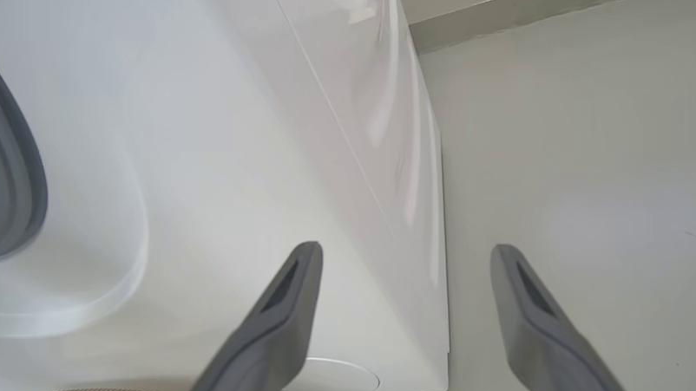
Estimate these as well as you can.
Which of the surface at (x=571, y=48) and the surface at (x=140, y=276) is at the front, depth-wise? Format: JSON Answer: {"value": "surface at (x=140, y=276)"}
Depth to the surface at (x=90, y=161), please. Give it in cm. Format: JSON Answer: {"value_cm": 24.6}
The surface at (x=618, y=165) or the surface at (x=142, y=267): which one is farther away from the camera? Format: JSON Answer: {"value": "surface at (x=618, y=165)"}
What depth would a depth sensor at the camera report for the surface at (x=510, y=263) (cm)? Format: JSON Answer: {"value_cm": 9.0}
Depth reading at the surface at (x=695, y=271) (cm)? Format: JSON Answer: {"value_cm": 38.3}
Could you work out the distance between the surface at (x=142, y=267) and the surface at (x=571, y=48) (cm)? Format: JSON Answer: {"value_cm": 74.7}
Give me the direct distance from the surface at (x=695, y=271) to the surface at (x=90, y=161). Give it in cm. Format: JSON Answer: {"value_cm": 50.4}
